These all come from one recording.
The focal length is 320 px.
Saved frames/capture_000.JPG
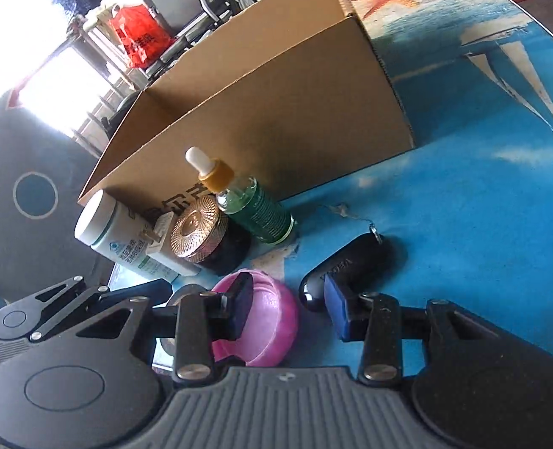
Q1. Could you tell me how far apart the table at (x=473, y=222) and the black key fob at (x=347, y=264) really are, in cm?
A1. 8cm

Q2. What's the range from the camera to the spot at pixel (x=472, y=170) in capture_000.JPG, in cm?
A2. 18cm

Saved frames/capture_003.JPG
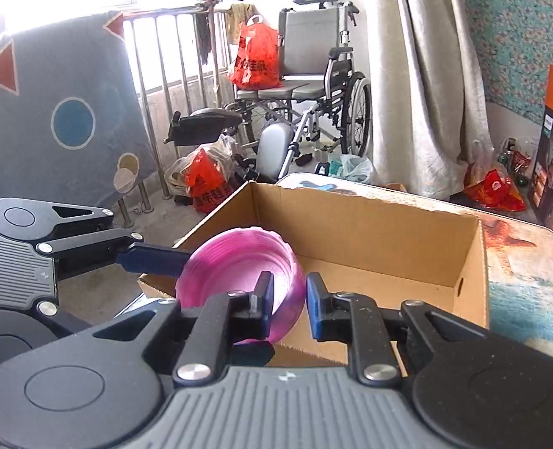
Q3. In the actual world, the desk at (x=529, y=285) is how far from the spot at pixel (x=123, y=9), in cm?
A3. 173cm

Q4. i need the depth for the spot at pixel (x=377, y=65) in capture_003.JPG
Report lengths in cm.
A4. 113cm

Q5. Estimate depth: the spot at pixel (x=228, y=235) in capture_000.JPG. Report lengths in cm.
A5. 26cm

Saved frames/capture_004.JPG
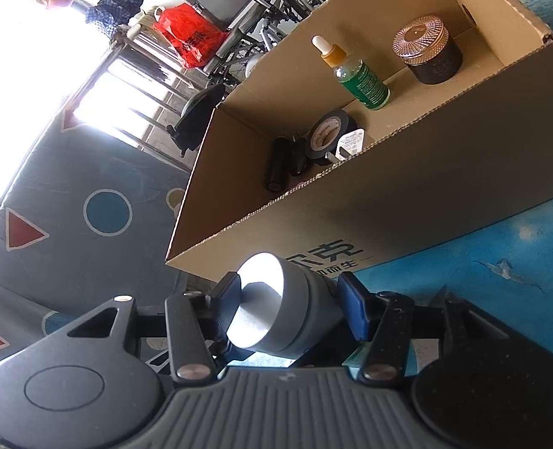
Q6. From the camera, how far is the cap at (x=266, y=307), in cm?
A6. 13cm

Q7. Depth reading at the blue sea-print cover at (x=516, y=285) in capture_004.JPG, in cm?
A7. 14cm

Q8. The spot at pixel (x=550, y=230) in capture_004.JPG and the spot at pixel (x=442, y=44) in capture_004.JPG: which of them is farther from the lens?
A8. the spot at pixel (x=442, y=44) in capture_004.JPG

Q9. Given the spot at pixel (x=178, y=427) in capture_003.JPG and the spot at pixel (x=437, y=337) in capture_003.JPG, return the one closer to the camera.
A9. the spot at pixel (x=178, y=427) in capture_003.JPG

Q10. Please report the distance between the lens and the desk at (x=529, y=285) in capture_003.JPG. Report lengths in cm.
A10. 36cm

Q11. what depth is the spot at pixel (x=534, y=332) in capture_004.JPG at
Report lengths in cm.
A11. 12cm

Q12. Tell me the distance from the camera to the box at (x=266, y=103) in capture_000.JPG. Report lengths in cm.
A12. 20cm

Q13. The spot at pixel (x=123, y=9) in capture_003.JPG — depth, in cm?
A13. 111cm

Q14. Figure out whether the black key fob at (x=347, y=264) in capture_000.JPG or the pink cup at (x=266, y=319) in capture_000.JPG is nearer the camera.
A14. the black key fob

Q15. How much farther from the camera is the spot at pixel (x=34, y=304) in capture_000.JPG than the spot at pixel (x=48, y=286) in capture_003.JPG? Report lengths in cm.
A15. 6cm

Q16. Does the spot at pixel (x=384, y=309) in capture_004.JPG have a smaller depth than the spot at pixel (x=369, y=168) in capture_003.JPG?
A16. yes

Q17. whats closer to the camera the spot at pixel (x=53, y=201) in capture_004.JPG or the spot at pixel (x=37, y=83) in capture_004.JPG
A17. the spot at pixel (x=53, y=201) in capture_004.JPG

